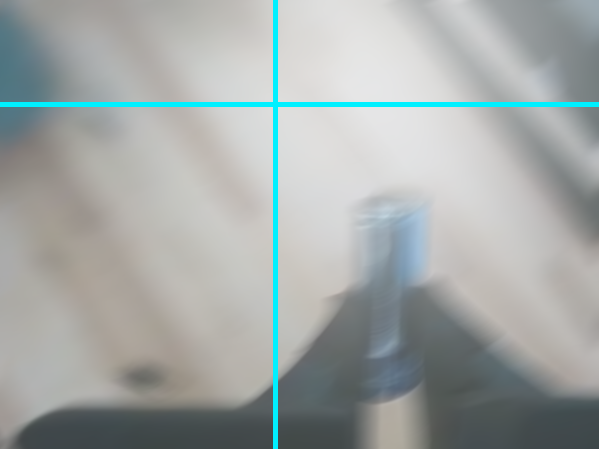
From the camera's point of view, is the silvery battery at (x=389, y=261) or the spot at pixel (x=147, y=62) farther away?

spot at pixel (x=147, y=62)

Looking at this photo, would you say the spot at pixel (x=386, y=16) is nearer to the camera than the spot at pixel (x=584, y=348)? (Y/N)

N

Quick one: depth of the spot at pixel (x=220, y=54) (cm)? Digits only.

42.5

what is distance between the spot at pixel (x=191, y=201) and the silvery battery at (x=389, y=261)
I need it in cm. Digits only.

34.4

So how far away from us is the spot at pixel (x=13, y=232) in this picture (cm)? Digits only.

44.7

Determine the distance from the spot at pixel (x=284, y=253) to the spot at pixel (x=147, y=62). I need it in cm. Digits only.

22.3

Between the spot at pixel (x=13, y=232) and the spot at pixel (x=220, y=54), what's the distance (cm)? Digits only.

25.9

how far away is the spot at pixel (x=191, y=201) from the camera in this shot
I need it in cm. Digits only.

41.5

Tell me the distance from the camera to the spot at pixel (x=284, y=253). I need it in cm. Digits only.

39.3

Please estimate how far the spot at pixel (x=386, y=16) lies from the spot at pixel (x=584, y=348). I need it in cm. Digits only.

32.1

